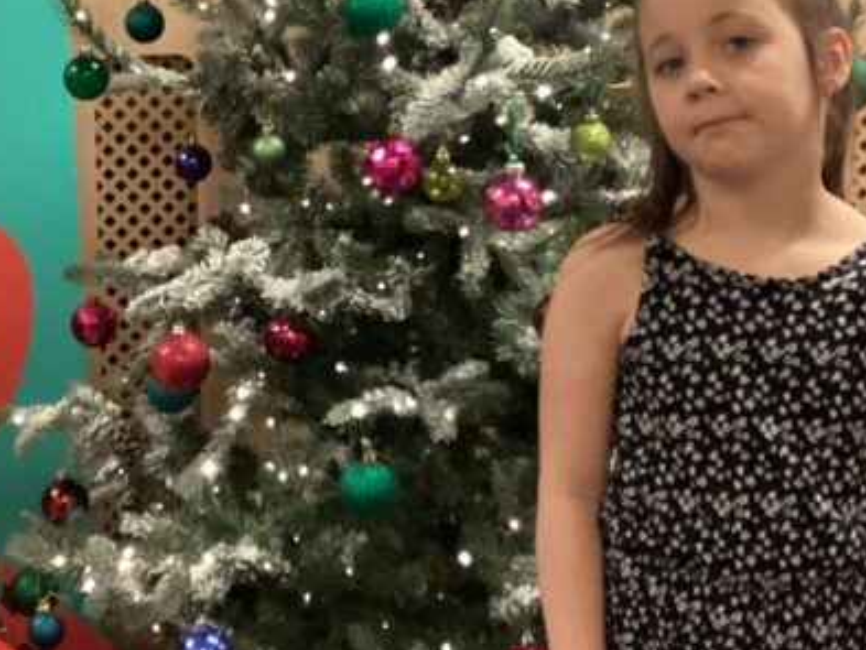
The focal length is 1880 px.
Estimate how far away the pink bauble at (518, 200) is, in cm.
174.6
